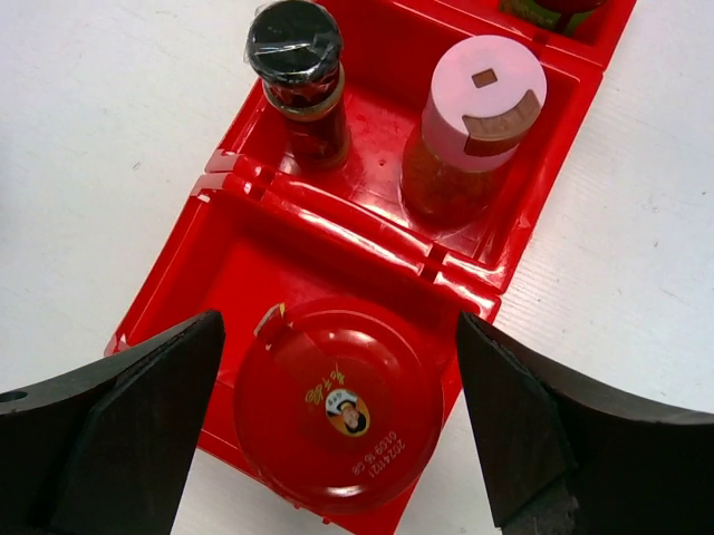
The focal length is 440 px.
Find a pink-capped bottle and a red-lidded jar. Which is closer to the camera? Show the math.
Pink-capped bottle: pixel (486, 95), depth ≈ 17.5 cm
Red-lidded jar: pixel (340, 400), depth ≈ 13.3 cm
Comparison: 13.3 < 17.5
Closer: red-lidded jar
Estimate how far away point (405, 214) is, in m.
0.281
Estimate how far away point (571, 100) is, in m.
0.206
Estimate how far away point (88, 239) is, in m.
0.291
